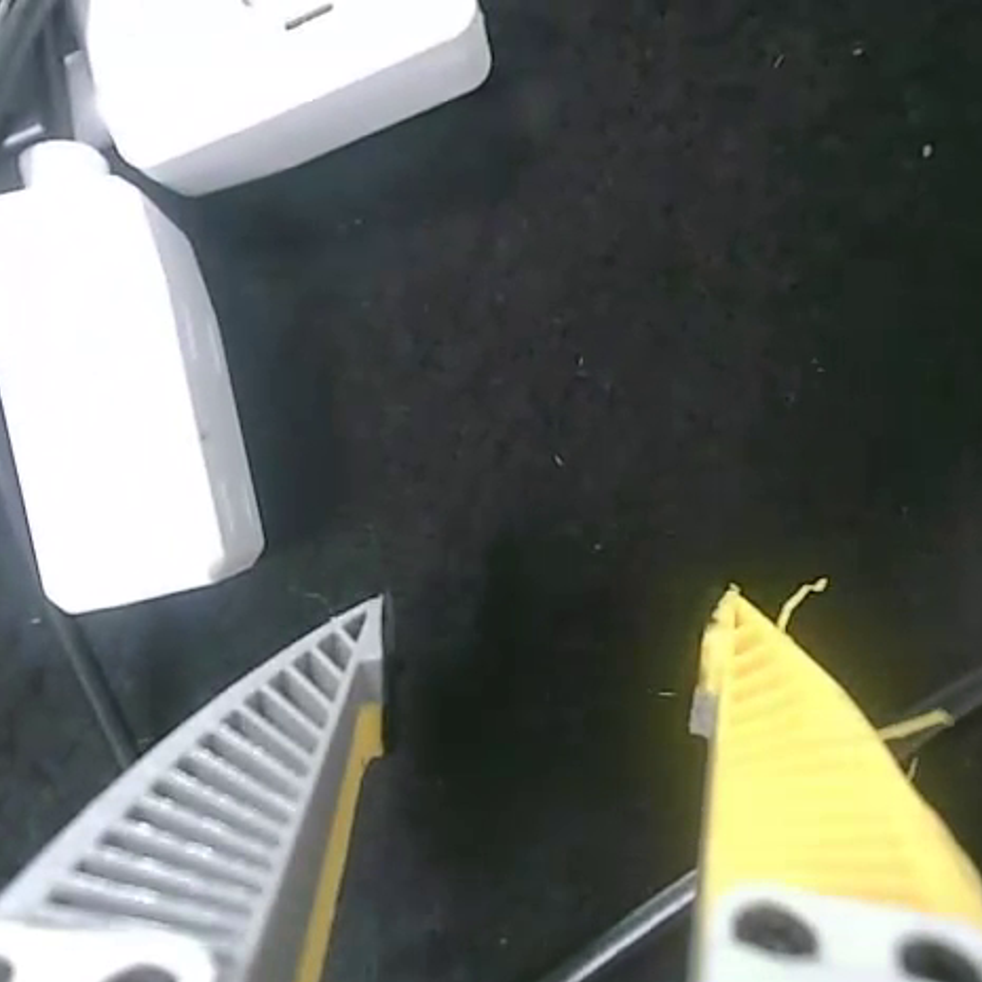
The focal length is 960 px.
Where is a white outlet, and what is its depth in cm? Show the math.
Pixel: (275, 64)
Edges: (93, 98), (455, 98)
Span in the image = 455 - 93 = 362 px
True span ≈ 4.6 cm
Depth = focal length * true span / span in the image = 960 * 4.6 / 362 = 12.2 cm
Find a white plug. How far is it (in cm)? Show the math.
Pixel: (104, 412)
Edges: (58, 141), (162, 596)
Span in the image = sqrt((162 - 58)^2 + (596 - 141)^2) = 467 px
True span ≈ 5.8 cm
Depth = focal length * true span / span in the image = 960 * 5.8 / 467 = 11.9 cm
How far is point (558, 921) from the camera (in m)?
0.140
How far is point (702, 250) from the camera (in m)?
0.141
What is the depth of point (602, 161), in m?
0.141
